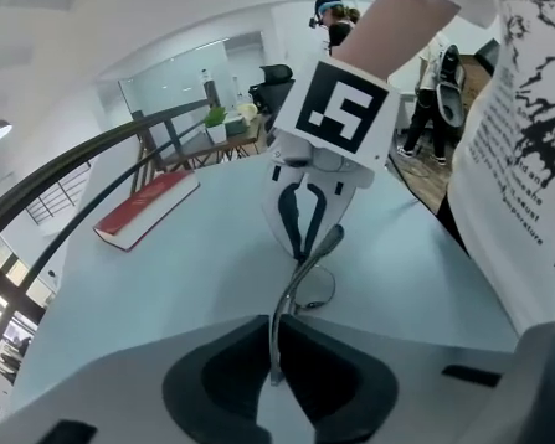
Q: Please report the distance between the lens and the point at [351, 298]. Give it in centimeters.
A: 19.9 centimetres
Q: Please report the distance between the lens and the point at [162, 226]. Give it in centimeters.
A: 40.5 centimetres
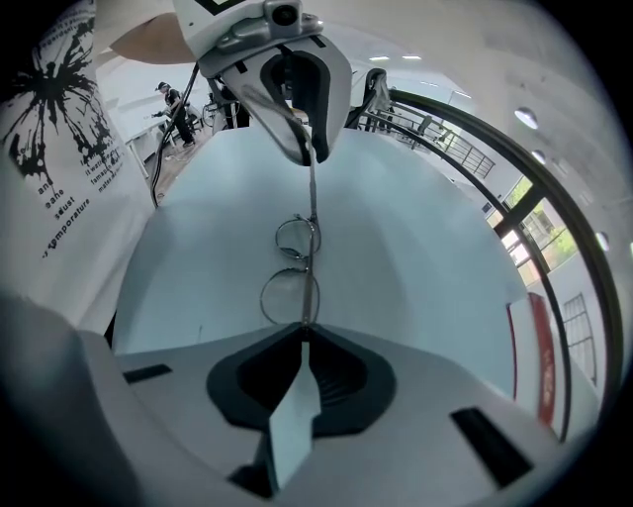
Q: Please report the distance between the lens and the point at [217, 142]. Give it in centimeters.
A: 39.1 centimetres
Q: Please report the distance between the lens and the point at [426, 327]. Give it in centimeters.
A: 13.3 centimetres
